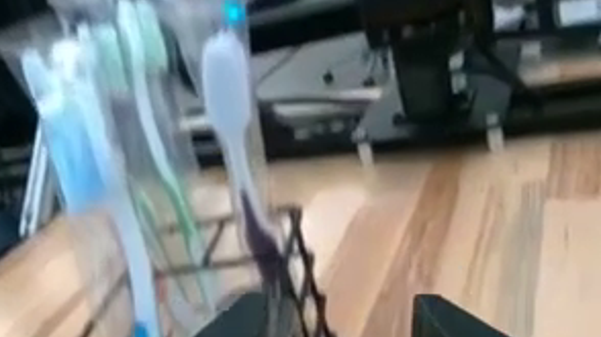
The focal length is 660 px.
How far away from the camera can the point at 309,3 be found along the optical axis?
970mm

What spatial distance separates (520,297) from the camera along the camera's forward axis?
1.163ft

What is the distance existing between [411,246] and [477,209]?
0.057m

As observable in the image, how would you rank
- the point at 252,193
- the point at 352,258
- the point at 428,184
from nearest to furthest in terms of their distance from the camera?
the point at 252,193 → the point at 352,258 → the point at 428,184

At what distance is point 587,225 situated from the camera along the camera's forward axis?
0.403 meters

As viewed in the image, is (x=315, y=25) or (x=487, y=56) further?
(x=315, y=25)

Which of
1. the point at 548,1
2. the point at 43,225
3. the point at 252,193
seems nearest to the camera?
the point at 252,193

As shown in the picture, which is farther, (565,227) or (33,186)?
(33,186)

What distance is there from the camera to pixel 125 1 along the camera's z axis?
0.916 feet

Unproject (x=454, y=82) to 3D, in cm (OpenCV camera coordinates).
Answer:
(12.8, -7.1, 56.1)

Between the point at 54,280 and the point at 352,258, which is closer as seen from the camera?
the point at 352,258

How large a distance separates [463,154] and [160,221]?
330mm

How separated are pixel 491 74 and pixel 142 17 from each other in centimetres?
36.9

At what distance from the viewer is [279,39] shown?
989 mm

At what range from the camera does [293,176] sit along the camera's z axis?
1.920 feet

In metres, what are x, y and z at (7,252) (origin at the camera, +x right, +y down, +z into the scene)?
(-0.268, 0.077, 0.593)

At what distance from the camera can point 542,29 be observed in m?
3.333

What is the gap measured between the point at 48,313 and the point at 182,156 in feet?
0.807

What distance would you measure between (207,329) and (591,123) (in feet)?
1.627

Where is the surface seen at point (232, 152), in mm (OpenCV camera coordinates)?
(-23, -5, 218)

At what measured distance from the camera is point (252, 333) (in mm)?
86

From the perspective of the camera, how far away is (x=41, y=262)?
0.556 meters

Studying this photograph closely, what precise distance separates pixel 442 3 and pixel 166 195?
12.12 inches
